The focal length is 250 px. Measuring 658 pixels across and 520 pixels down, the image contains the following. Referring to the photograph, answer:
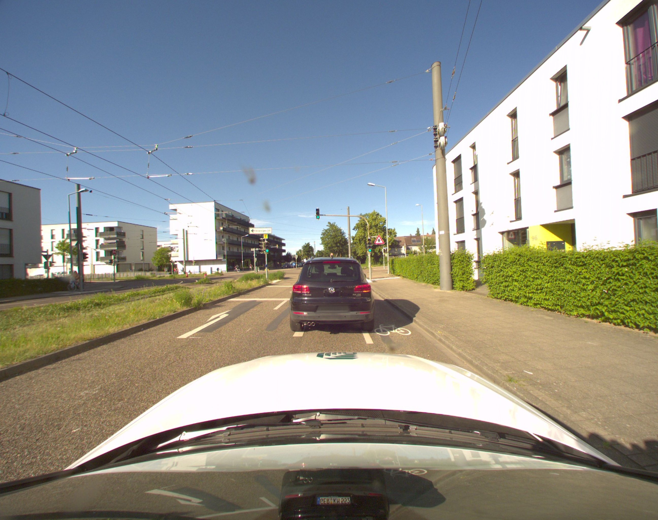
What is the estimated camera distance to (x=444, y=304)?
24.8ft

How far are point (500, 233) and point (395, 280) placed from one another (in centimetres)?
672

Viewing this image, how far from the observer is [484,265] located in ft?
27.5

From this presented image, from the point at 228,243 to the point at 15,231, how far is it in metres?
39.3

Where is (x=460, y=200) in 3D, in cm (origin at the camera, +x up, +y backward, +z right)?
(398, -1704, 879)

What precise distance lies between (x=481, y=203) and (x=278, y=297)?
41.1ft

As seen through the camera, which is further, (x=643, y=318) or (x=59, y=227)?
(x=59, y=227)

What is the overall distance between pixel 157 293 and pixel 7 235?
18103mm

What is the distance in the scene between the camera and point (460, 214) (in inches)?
670

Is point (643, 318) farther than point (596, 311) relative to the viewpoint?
No

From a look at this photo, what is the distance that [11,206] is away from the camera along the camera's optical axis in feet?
66.4

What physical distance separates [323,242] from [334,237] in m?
3.22

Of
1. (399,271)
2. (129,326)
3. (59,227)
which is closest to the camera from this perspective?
(129,326)

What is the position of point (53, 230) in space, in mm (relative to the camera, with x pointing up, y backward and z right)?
(6846, -59976, -68255)

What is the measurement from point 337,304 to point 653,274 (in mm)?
5308

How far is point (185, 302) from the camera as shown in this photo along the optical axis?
26.2ft

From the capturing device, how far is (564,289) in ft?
18.6

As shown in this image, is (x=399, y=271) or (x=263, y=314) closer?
(x=263, y=314)

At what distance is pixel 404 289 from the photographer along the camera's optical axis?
11.8 metres

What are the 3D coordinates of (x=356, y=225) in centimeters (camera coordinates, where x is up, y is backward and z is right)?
(679, -5075, 462)

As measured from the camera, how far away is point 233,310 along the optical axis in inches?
310

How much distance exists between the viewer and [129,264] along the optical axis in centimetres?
6226

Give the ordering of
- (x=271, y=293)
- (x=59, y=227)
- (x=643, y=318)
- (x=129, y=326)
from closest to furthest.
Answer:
(x=643, y=318) < (x=129, y=326) < (x=271, y=293) < (x=59, y=227)
